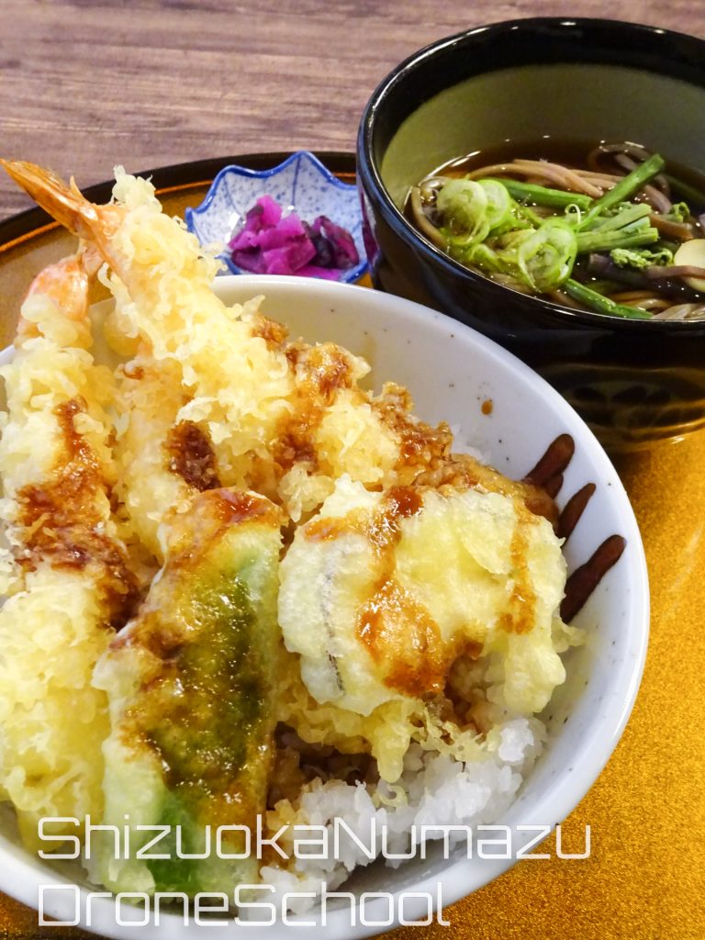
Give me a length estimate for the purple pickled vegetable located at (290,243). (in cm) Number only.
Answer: 5.2
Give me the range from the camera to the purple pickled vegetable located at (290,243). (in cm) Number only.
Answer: 45.6
